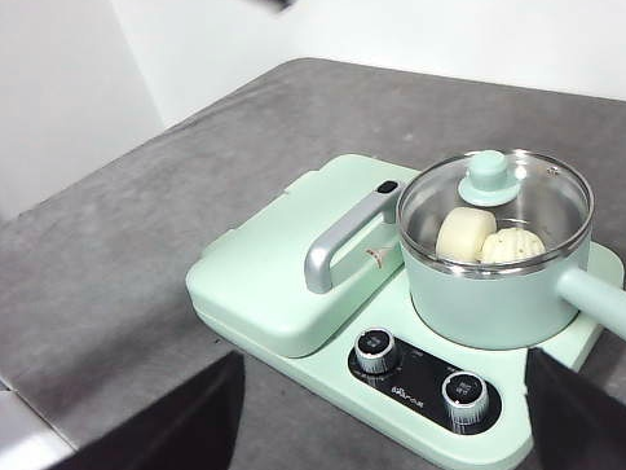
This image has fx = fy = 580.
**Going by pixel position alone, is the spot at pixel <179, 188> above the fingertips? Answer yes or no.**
Yes.

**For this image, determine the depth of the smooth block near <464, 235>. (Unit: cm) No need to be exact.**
About 49 centimetres from the camera.

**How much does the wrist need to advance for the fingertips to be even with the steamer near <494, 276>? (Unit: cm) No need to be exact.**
About 28 centimetres, forward only.

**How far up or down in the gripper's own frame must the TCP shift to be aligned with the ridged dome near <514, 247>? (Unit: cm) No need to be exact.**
It's 11 centimetres down in the gripper's frame.

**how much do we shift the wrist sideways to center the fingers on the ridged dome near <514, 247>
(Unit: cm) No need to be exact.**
Probably 11 centimetres right.

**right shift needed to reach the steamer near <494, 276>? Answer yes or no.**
Yes.

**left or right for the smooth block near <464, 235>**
That's right.

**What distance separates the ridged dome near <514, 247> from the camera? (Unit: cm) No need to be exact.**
I'd estimate 47 centimetres.

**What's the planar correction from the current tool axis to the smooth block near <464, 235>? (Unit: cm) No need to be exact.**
You'd move 7 centimetres right and 11 centimetres down.

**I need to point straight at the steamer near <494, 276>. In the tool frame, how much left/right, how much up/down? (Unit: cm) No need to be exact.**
It's 8 centimetres right and 11 centimetres down.

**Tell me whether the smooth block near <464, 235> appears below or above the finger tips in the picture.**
In the picture, the smooth block near <464, 235> is above the finger tips.

